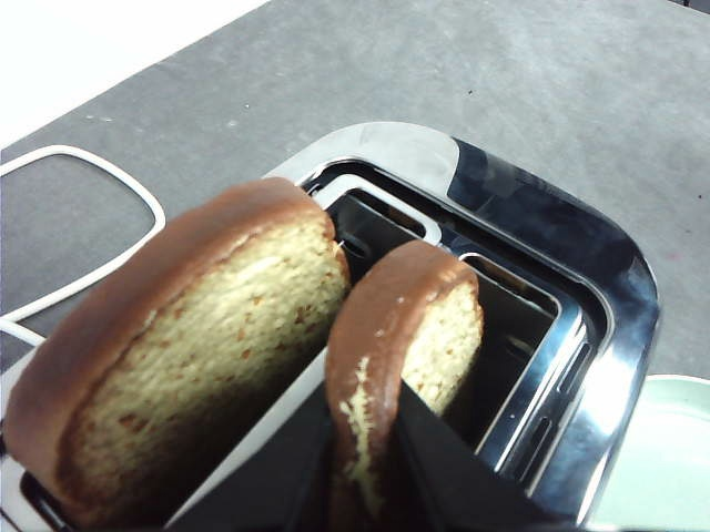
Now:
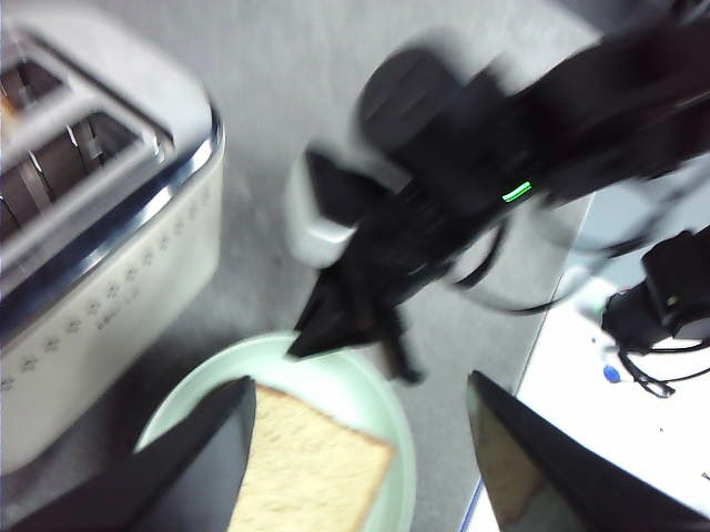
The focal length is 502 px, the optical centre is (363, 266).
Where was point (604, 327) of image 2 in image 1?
out of view
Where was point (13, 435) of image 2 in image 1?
out of view
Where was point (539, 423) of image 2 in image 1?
on the gripper
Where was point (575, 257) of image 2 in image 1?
out of view
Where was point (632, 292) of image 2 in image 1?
out of view
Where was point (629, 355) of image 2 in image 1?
out of view
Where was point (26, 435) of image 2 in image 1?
out of view
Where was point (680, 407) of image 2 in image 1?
out of view
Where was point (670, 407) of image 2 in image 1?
out of view
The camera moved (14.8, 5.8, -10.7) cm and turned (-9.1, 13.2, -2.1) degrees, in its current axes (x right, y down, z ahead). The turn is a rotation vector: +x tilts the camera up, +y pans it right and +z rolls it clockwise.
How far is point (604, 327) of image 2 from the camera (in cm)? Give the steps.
In image 1: out of view, so can't triangulate
Estimated depth ≈ 54.8 cm
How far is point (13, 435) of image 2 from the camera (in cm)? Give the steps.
In image 1: out of view, so can't triangulate
Estimated depth ≈ 29.3 cm
